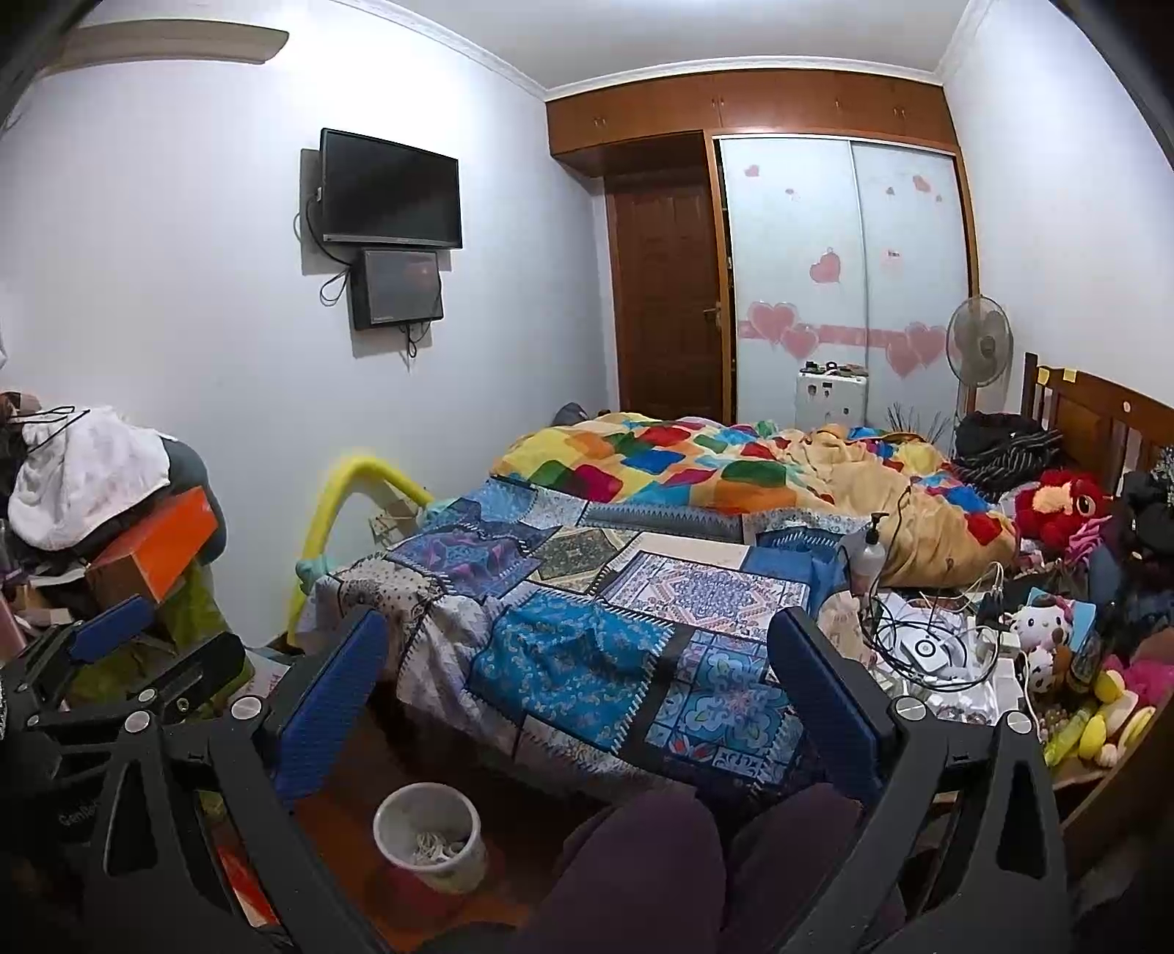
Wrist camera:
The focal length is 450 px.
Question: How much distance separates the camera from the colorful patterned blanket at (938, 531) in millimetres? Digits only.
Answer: 714

